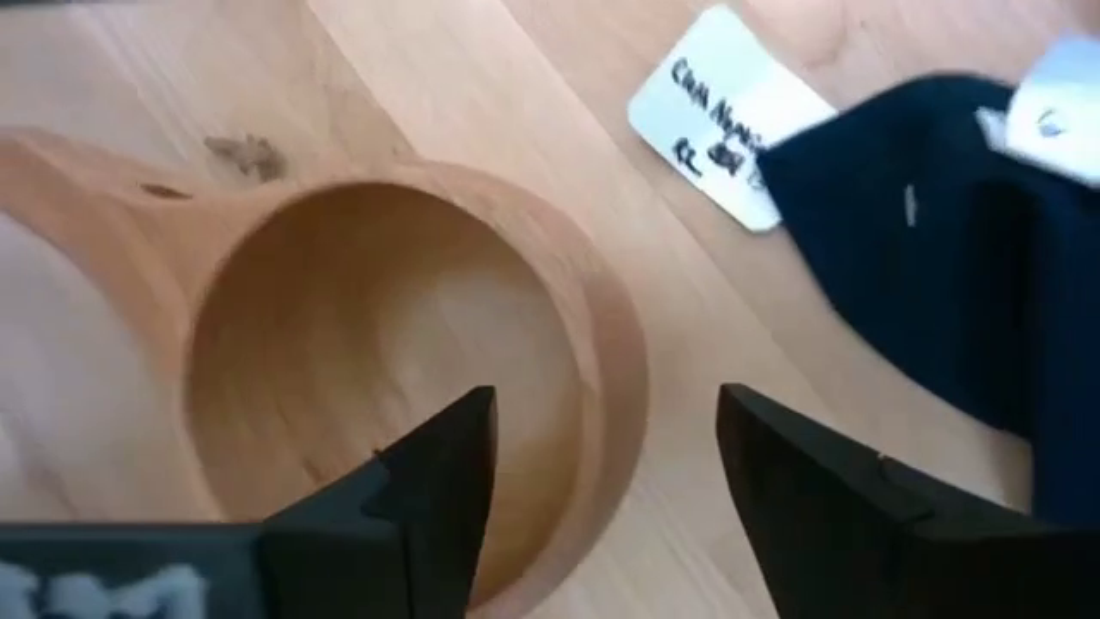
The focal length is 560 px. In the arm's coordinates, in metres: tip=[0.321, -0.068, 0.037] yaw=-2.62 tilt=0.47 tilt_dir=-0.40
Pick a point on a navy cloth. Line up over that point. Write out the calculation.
Navy cloth: at (959, 282)
Where the gripper would land: (606, 407)
Offset right in the picture ~ 0.068 m
Offset up in the picture ~ 0.024 m
Picture right, in the arm's axes = (cos(yaw), sin(yaw)) = (cos(-2.62), sin(-2.62)) = (-0.867, -0.498)
Picture up, in the arm's axes = (-sin(yaw), cos(yaw)) = (0.498, -0.867)
Move = offset right * picture right + offset up * picture up = 0.068 * (-0.867, -0.498) + 0.024 * (0.498, -0.867) = (-0.047, -0.055) m
Target = tip + move = (0.321, -0.068) + (-0.047, -0.055) = (0.274, -0.123) m
Distance to move = sqrt((-0.047)**2 + (-0.055)**2) = 0.072 m
Already lined up (within 0.02 m)? 0.072 >= 0.02, so no
